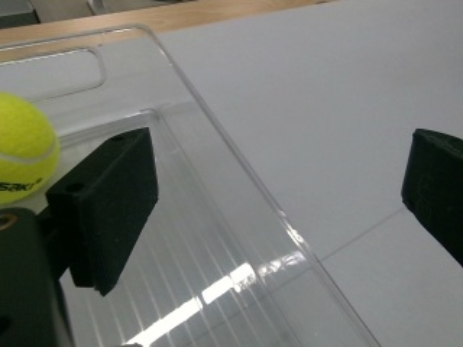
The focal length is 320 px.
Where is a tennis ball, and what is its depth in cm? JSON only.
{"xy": [6, 139], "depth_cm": 16.4}
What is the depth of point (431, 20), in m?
0.468
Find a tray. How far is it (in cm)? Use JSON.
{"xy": [224, 285], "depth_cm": 18.7}
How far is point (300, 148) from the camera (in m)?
0.267
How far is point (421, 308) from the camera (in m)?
0.197
